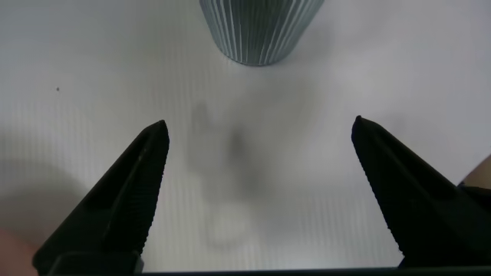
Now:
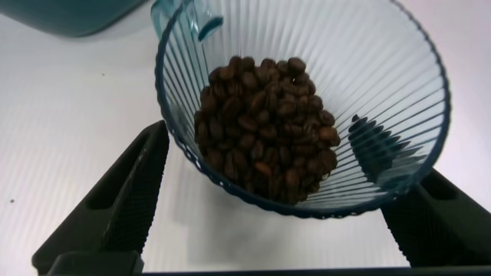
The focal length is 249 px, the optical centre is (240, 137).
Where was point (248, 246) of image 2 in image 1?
[255, 91]
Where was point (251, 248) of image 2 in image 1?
[258, 92]
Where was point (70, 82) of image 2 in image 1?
out of view
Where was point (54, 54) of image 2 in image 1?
out of view
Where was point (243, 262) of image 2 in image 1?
[253, 103]
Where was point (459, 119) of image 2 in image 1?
out of view
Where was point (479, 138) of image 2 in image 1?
out of view
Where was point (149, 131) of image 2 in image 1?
on the gripper
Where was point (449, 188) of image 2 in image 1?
on the gripper
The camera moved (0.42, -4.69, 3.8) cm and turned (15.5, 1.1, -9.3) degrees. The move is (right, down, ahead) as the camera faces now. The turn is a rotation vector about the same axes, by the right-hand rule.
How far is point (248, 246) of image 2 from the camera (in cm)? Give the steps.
Same point in image 1: (255, 91)
Lens distortion: small
Without the rotation = (255, 91) rotated by (-15.5, -1.1, 9.3) degrees = (252, 161)
Disparity in y = 161 - 246 = -85 px
Pixels from centre = 161 - 137 = 24 px
Depth = (focal length * move down - pixels from centre * move ahead) / disparity = (249 * (-4.69) - 24 * 3.8) / (-85) = (-1167.81 - 91.2) / (-85) = -1259.01 / (-85) = 14.8 cm
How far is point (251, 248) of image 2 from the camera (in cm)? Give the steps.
Same point in image 1: (258, 92)
Lens distortion: small
Without the rotation = (258, 92) rotated by (-15.5, -1.1, 9.3) degrees = (255, 163)
Disparity in y = 163 - 248 = -85 px
Pixels from centre = 163 - 137 = 26 px
Depth = (focal length * move down - pixels from centre * move ahead) / disparity = (249 * (-4.69) - 26 * 3.8) / (-85) = (-1167.81 - 98.8) / (-85) = -1266.61 / (-85) = 14.9 cm
